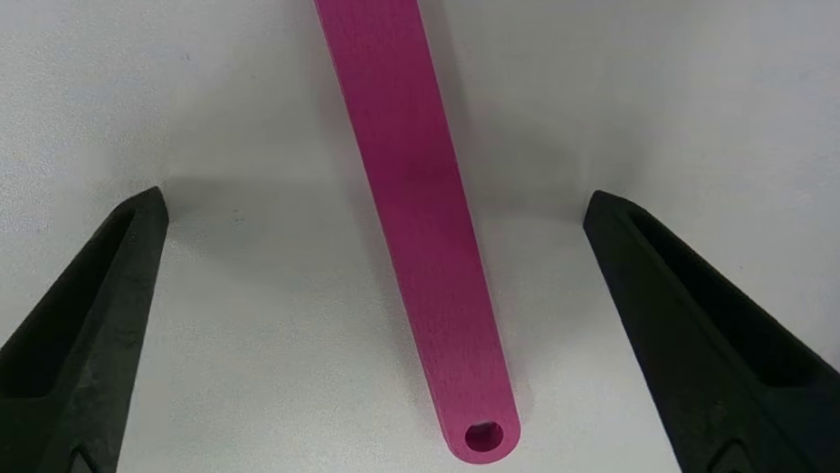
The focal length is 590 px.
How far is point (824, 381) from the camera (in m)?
0.076
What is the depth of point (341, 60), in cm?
11.0
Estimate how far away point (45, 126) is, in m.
0.119
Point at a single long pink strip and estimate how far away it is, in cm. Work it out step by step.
Location: (411, 203)
Edge pixels: (372, 194), (458, 171)
Size in pixels = sqrt((458 - 372)**2 + (194 - 171)**2) = 89 px
Physical size ~ 1.8 cm
Distance = focal length * physical size / size in pixels = 590 * 1.8 / 89 = 11.9 cm
